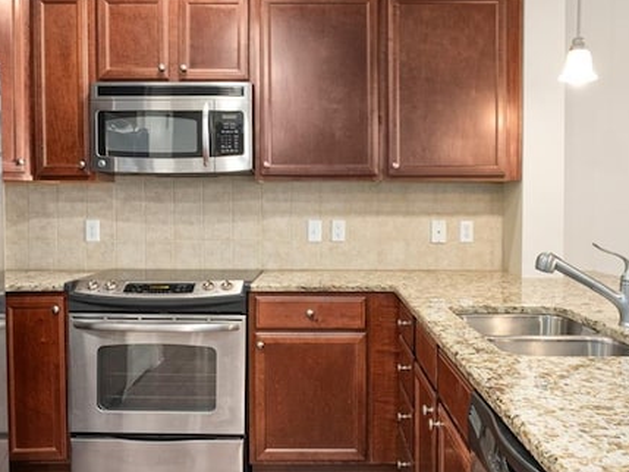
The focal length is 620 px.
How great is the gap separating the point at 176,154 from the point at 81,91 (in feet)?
1.76

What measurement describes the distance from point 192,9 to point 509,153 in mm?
1598

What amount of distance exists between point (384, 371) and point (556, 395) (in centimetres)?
159

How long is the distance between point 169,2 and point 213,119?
1.94 ft

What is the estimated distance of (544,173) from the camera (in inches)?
112

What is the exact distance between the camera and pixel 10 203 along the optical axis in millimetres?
3190

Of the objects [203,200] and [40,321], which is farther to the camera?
[203,200]

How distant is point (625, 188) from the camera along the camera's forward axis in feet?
10.3

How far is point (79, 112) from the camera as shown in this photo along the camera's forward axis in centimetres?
284

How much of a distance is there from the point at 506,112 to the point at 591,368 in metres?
1.76

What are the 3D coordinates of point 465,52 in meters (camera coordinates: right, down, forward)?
(0.69, -0.84, 2.78)

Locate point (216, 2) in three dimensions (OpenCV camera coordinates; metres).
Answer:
(-0.45, -1.07, 2.81)

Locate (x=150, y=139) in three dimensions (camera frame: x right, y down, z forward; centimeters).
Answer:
(-73, -43, 279)

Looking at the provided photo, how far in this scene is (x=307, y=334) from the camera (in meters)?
2.66

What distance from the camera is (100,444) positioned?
105 inches

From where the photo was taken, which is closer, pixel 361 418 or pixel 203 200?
pixel 361 418

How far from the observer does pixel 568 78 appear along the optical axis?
2134 mm

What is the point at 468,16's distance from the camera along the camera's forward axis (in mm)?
2773

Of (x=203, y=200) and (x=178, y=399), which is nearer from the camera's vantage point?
(x=178, y=399)

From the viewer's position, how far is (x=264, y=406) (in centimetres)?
268

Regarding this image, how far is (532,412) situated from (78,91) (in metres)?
2.51
